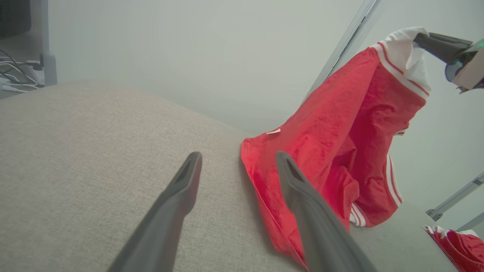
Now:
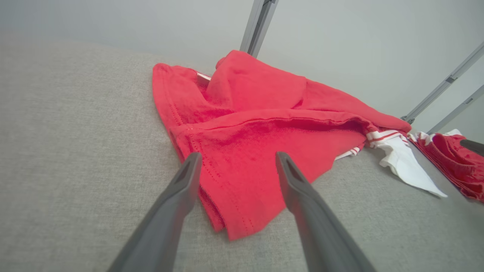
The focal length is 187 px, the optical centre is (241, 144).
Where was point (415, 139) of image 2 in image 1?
[432, 232]
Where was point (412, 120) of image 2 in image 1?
[440, 214]
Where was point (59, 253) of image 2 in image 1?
[224, 242]
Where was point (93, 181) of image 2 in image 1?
[232, 209]
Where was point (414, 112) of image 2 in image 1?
[442, 207]
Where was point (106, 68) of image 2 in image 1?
[220, 138]
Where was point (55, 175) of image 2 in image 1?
[215, 201]
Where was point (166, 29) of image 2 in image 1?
[237, 105]
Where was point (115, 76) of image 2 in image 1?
[227, 145]
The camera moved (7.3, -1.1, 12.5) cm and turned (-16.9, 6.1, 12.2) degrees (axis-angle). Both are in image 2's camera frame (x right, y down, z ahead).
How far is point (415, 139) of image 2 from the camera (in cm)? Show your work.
In image 1: (432, 232)
Lens distortion: too large to triangulate
Depth ≈ 36.3 cm
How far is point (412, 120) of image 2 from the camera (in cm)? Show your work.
In image 1: (440, 214)
Lens distortion: too large to triangulate
Depth ≈ 98.9 cm
